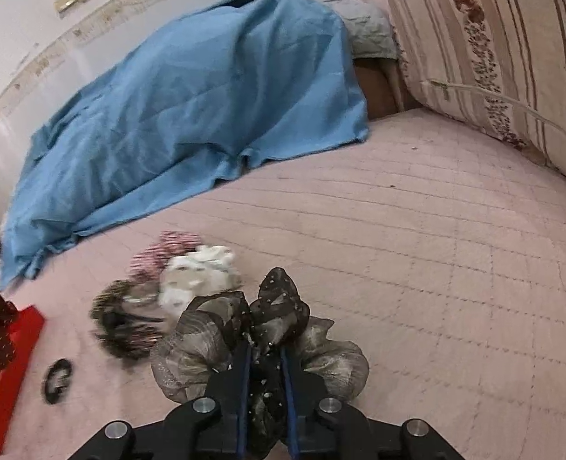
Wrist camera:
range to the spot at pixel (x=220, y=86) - 46 centimeters
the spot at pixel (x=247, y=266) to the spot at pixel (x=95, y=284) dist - 25 centimeters
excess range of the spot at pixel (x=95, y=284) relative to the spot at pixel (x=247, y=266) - 7 centimeters
